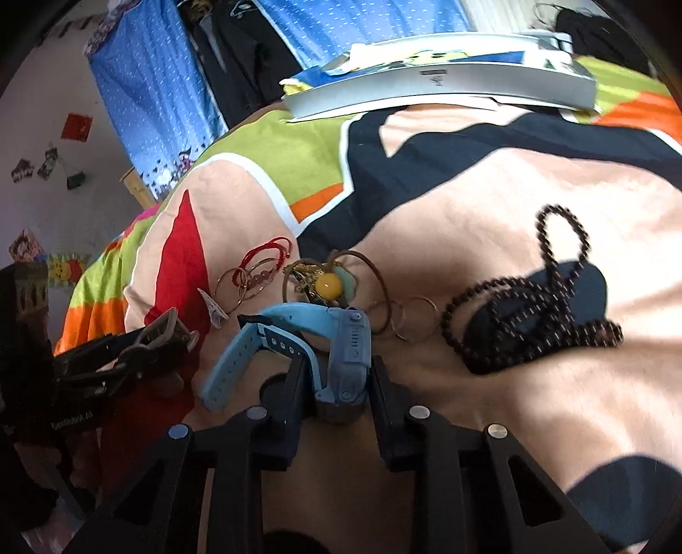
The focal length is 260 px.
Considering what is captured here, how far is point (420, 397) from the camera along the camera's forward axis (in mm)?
108

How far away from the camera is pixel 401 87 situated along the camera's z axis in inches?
7.19

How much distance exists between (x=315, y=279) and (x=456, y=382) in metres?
0.11

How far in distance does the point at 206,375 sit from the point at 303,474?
0.11 metres

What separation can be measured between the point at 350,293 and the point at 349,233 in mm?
49

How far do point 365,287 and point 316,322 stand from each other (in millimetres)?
57

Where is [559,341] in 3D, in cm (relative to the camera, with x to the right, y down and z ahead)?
(11.0, 2.2, 9.3)

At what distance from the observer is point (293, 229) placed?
219 millimetres

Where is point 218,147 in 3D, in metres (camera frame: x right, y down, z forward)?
(-0.172, -0.217, 0.309)

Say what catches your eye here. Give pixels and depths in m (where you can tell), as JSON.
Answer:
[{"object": "dark bead necklace", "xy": [537, 315]}, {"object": "grey box", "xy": [443, 85], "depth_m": 0.165}, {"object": "yellow bead", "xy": [328, 286], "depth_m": 0.172}, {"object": "light blue watch", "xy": [345, 354], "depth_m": 0.110}]

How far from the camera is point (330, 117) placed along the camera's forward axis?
221 mm

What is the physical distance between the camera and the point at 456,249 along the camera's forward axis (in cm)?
15.0

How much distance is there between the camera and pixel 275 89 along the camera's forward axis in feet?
2.62

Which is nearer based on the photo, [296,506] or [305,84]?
[296,506]

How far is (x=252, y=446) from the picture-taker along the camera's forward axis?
62 millimetres

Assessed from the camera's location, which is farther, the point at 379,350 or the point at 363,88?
the point at 363,88

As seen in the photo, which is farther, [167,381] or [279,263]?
[279,263]

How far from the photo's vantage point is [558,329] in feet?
0.32
